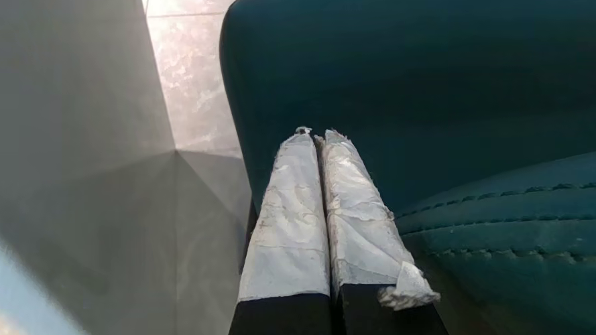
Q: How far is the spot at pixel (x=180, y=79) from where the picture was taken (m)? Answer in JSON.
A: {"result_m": 1.248}
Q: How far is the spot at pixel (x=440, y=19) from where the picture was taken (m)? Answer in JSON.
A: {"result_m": 0.381}
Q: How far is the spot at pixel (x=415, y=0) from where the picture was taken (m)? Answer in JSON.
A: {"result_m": 0.392}
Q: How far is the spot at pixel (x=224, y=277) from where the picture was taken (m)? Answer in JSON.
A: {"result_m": 0.876}
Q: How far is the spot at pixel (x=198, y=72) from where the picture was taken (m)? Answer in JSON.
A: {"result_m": 1.275}
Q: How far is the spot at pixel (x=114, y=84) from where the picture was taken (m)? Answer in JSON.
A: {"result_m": 0.496}
